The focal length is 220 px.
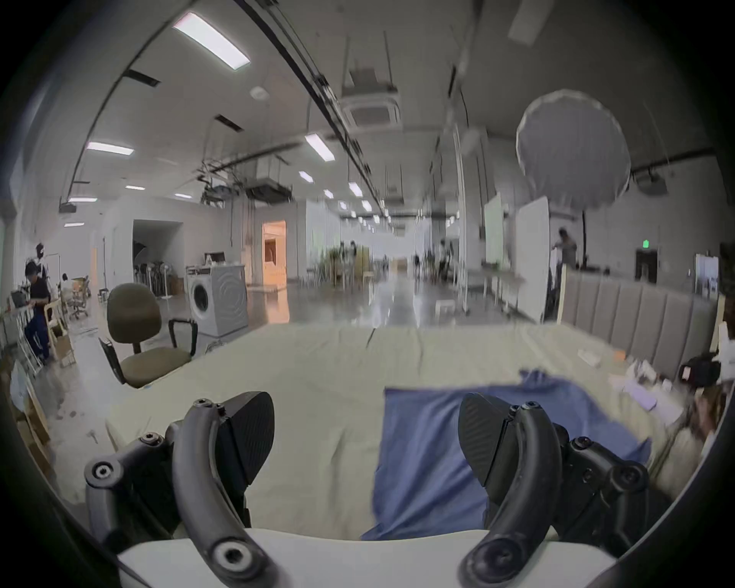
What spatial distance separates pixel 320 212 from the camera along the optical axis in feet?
25.35

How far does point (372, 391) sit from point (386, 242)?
7.73 meters

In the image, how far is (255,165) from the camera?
6.54 m

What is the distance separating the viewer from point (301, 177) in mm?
7356

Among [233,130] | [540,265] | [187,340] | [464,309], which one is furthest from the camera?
[233,130]

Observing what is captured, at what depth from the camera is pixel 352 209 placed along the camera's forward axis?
25.804 ft

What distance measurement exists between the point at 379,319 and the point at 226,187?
22.689 ft

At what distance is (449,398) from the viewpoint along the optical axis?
53.9cm

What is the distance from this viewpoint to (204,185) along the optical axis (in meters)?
5.50

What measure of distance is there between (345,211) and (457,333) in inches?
302.46

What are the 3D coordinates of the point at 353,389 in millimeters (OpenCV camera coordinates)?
(-43, 288, 619)

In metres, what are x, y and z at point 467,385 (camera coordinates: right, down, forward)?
(0.317, 0.289, 0.609)

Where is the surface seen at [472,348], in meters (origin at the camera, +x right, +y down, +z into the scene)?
(0.466, 0.241, 0.883)

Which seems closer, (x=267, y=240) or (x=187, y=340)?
(x=187, y=340)

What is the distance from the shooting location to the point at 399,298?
480.9 centimetres

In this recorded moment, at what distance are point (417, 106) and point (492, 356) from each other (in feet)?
21.73

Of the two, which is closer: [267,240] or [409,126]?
[409,126]

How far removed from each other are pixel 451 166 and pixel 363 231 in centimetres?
410.8

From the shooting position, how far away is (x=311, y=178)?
7.42 m

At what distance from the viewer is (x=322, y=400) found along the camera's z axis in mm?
559

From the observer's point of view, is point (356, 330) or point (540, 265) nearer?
point (356, 330)

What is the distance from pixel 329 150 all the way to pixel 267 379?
514.7 cm

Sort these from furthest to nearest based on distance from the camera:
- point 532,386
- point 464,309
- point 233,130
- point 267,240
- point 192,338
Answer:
point 267,240 → point 233,130 → point 464,309 → point 192,338 → point 532,386
